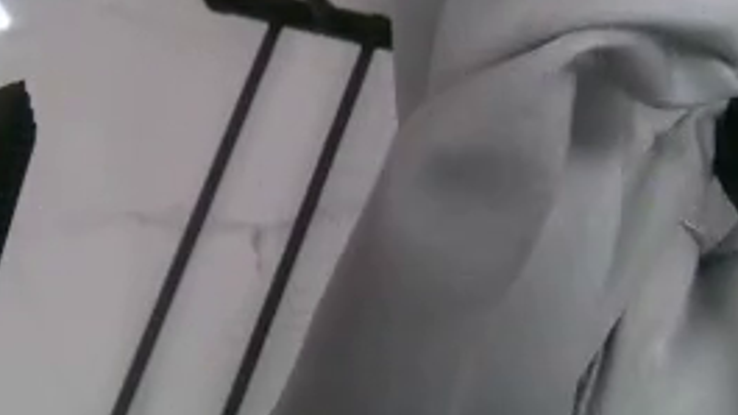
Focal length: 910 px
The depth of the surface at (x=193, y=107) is 127.2 centimeters.
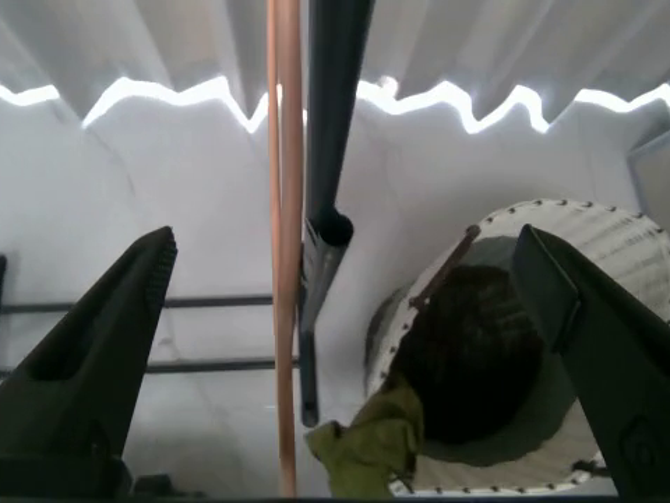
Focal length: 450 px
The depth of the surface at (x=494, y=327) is 102.6 centimeters.
